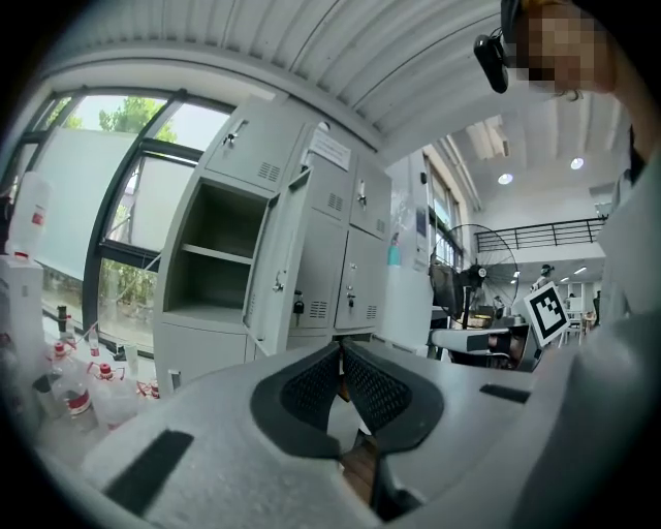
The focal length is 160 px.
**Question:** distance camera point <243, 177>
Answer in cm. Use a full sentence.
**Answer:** In camera coordinates, point <243, 177> has a depth of 43.2 cm.

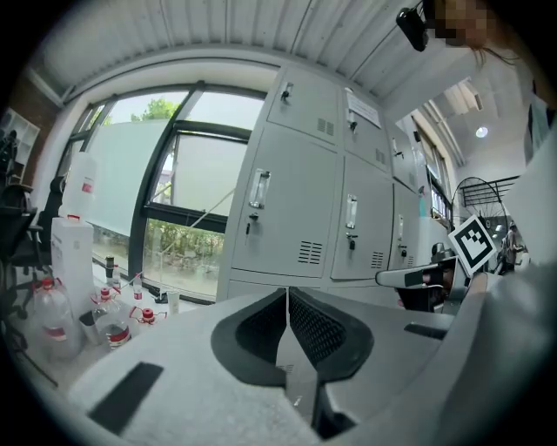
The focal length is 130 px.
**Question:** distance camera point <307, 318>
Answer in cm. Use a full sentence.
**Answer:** In camera coordinates, point <307, 318> has a depth of 8.0 cm.

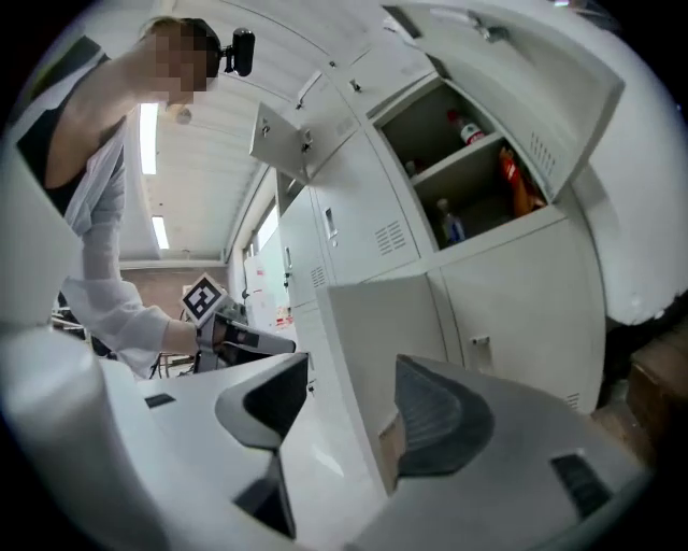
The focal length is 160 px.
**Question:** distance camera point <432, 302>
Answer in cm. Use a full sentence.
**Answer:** In camera coordinates, point <432, 302> has a depth of 29.4 cm.

